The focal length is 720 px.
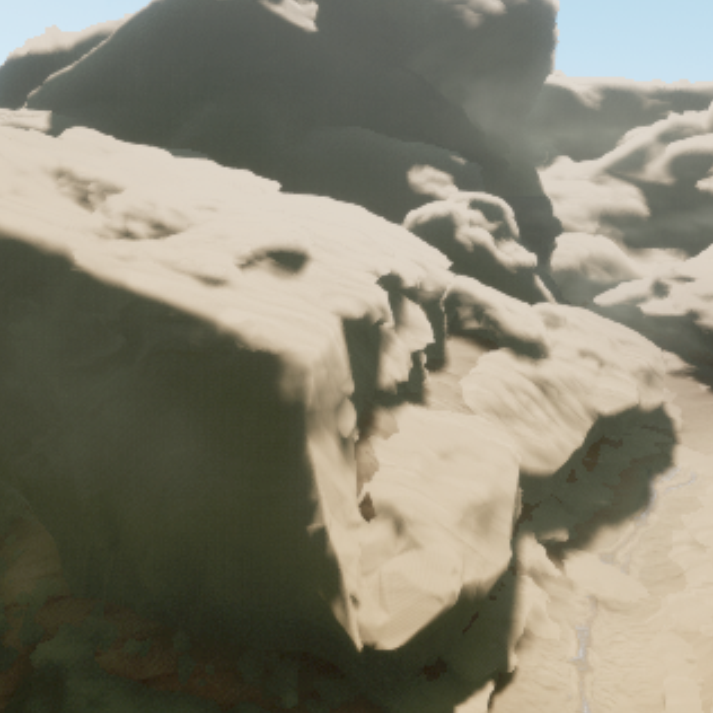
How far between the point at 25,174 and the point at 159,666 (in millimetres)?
18385

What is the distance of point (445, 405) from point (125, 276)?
13718 millimetres

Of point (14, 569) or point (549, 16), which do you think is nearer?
point (14, 569)

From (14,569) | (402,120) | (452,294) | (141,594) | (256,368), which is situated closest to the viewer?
(141,594)

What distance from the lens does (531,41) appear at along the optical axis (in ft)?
221

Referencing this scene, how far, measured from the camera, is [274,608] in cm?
1991

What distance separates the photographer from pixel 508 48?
218ft

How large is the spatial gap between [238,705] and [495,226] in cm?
3377

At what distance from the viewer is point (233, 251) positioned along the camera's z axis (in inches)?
1043

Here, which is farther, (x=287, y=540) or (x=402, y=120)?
(x=402, y=120)

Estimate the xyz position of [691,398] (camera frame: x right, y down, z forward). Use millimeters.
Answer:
(19608, 2000, 45047)

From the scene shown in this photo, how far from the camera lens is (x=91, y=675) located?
2066 cm

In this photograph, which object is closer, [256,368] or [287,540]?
[287,540]

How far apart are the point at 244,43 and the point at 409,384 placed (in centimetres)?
3948

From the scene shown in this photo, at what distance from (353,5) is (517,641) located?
2359 inches

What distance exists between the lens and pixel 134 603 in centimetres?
2009

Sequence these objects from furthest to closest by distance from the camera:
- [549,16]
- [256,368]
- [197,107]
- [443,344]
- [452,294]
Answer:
[549,16]
[197,107]
[452,294]
[443,344]
[256,368]

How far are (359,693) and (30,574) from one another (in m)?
11.4

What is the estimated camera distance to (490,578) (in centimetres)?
2325

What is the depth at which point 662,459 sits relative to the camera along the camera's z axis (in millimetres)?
37284

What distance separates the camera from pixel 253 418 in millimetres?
21820

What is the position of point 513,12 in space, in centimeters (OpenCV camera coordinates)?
(1561, -3428, 6778)

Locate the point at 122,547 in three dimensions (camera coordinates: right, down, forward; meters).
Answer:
(-6.43, 5.00, 20.63)
